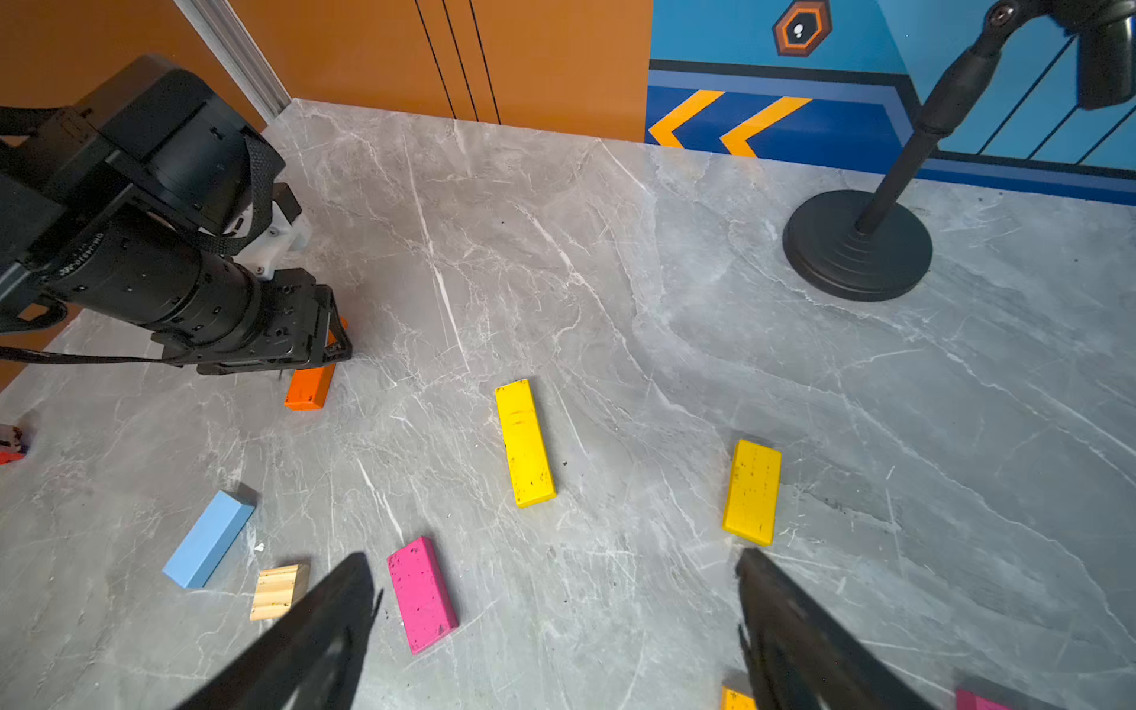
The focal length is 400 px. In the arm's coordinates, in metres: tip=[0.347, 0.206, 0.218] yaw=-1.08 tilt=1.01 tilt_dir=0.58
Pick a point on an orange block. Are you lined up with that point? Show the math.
Orange block: pixel (309, 386)
Where the gripper would land, going straight down: (601, 594)
Error right in the picture ≈ -0.254 m
Error up in the picture ≈ 0.151 m
Picture right, in the arm's axes = (cos(yaw), sin(yaw)) = (cos(-1.08), sin(-1.08)) = (0.471, -0.882)
Picture up, in the arm's axes = (-sin(yaw), cos(yaw)) = (0.882, 0.471)
Move = error right × picture right + error up × picture up = -0.254 × (0.471, -0.882) + 0.151 × (0.882, 0.471) = (0.014, 0.295) m
Goal = tip + move = (0.347, 0.206) + (0.014, 0.295) = (0.361, 0.501) m
Distance to move = √(0.014² + 0.295²) = 0.295 m
Lined up (within 0.02 m)? 0.295 ≥ 0.02, so no
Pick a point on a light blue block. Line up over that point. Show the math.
Light blue block: pixel (191, 565)
Where the gripper would land, going straight down: (601, 594)
Error right in the picture ≈ -0.305 m
Error up in the picture ≈ 0.015 m
Picture right, in the arm's axes = (cos(yaw), sin(yaw)) = (cos(-1.08), sin(-1.08)) = (0.471, -0.882)
Picture up, in the arm's axes = (-sin(yaw), cos(yaw)) = (0.882, 0.471)
Move = error right × picture right + error up × picture up = -0.305 × (0.471, -0.882) + 0.015 × (0.882, 0.471) = (-0.130, 0.276) m
Goal = tip + move = (0.347, 0.206) + (-0.130, 0.276) = (0.217, 0.482) m
Distance to move = √((-0.130)² + 0.276²) = 0.305 m
Lined up already (within 0.02 m)? 0.305 ≥ 0.02, so no
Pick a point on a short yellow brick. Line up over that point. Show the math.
Short yellow brick: pixel (755, 477)
Where the gripper would land, going straight down: (601, 594)
Error right in the picture ≈ 0.111 m
Error up in the picture ≈ 0.065 m
Picture right, in the arm's axes = (cos(yaw), sin(yaw)) = (cos(-1.08), sin(-1.08)) = (0.471, -0.882)
Picture up, in the arm's axes = (-sin(yaw), cos(yaw)) = (0.882, 0.471)
Move = error right × picture right + error up × picture up = 0.111 × (0.471, -0.882) + 0.065 × (0.882, 0.471) = (0.110, -0.067) m
Goal = tip + move = (0.347, 0.206) + (0.110, -0.067) = (0.457, 0.139) m
Distance to move = √(0.110² + (-0.067)²) = 0.129 m
Lined up already (within 0.02 m)? 0.129 ≥ 0.02, so no
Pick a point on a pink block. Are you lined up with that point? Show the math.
Pink block: pixel (420, 587)
Where the gripper would land, going straight down: (601, 594)
Error right in the picture ≈ -0.122 m
Error up in the picture ≈ 0.003 m
Picture right, in the arm's axes = (cos(yaw), sin(yaw)) = (cos(-1.08), sin(-1.08)) = (0.471, -0.882)
Picture up, in the arm's axes = (-sin(yaw), cos(yaw)) = (0.882, 0.471)
Move = error right × picture right + error up × picture up = -0.122 × (0.471, -0.882) + 0.003 × (0.882, 0.471) = (-0.055, 0.109) m
Goal = tip + move = (0.347, 0.206) + (-0.055, 0.109) = (0.292, 0.315) m
Distance to move = √((-0.055)² + 0.109²) = 0.122 m
Lined up (within 0.02 m)? 0.122 ≥ 0.02, so no
